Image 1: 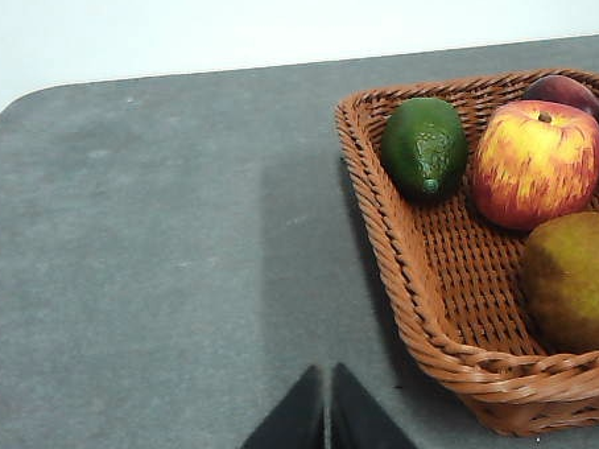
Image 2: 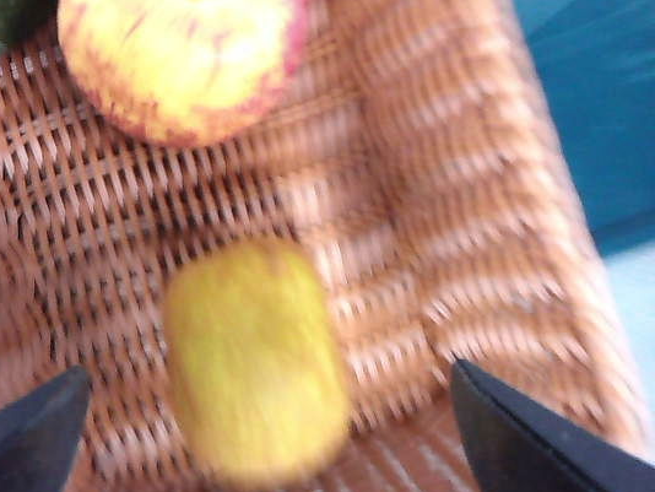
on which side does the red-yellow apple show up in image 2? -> left
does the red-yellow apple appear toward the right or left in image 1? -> right
